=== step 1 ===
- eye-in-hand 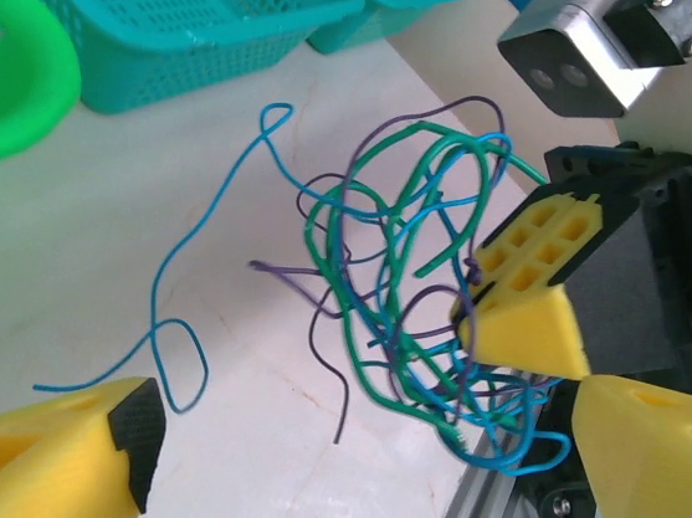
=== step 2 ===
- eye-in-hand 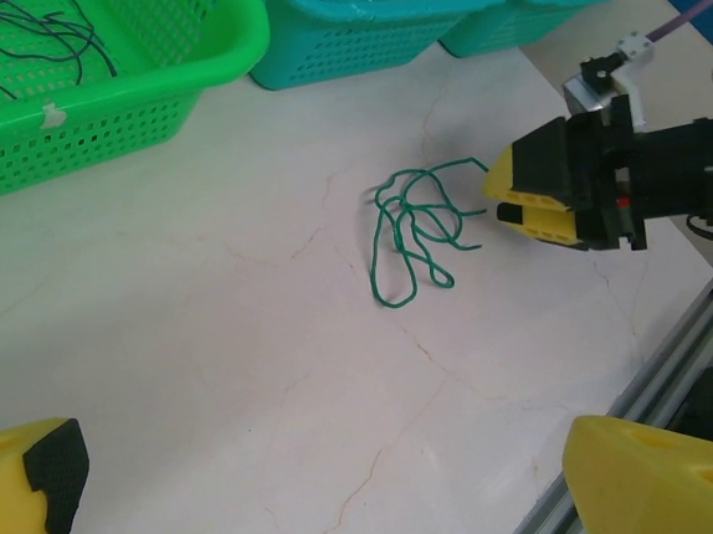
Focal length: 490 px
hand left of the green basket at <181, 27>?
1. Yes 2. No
2. No
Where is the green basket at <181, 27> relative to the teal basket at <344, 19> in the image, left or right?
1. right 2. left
2. left
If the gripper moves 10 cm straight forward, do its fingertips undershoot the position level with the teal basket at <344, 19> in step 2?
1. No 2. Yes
2. Yes
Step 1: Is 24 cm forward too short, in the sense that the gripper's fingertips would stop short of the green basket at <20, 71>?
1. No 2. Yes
1. No
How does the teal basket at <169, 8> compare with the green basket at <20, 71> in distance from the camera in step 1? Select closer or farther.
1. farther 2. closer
1. farther
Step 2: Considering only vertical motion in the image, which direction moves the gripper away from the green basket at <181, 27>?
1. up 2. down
2. down
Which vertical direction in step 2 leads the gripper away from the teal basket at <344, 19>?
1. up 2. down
2. down
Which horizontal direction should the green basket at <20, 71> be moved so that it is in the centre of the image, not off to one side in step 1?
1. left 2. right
2. right
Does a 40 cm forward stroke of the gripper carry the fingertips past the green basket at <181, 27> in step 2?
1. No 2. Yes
2. Yes
